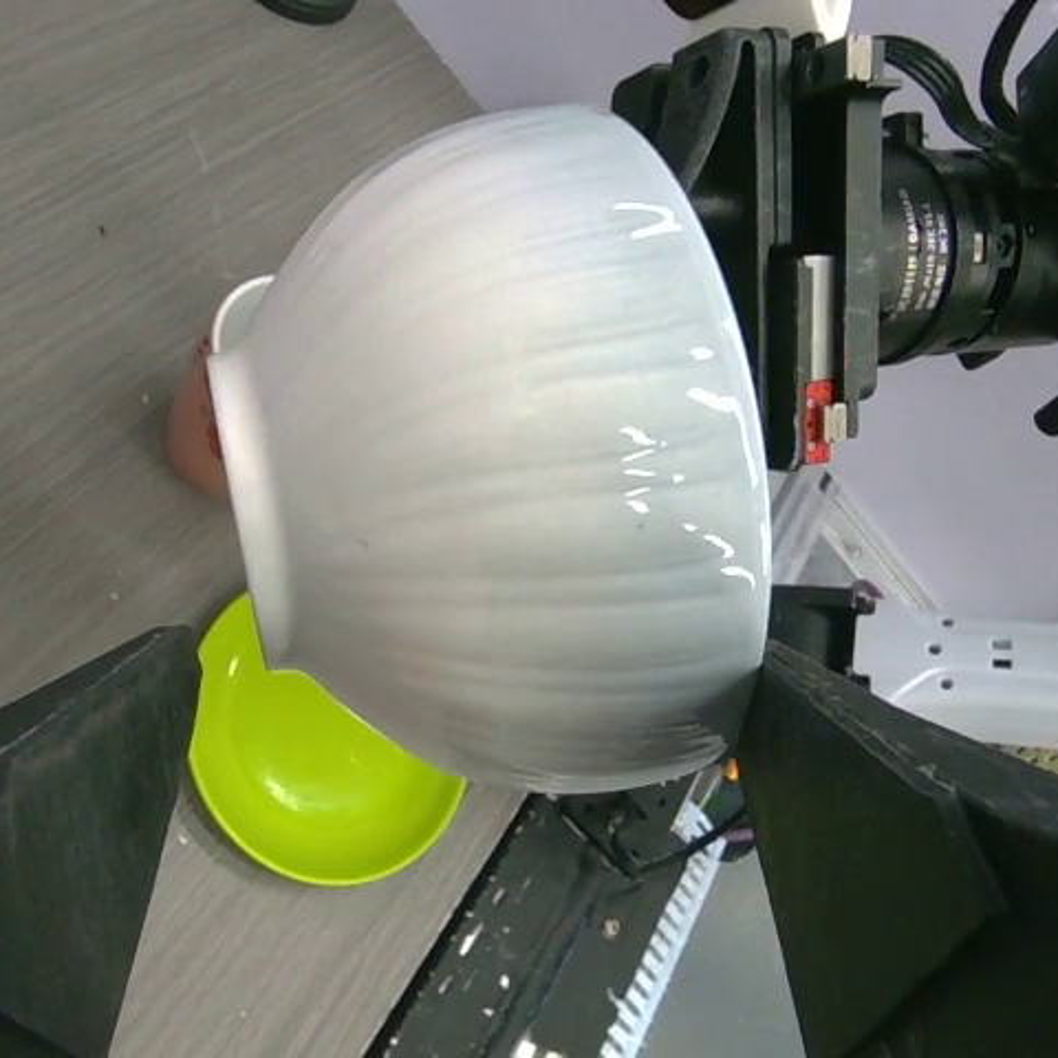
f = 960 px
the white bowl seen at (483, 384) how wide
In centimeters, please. Approximately 7.2cm.
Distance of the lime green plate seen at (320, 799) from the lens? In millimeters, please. Approximately 453mm.
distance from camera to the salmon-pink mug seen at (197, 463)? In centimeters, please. Approximately 44.8cm.
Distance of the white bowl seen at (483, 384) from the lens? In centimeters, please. Approximately 11.8cm.
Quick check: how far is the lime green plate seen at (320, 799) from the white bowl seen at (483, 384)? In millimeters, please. Approximately 372mm.
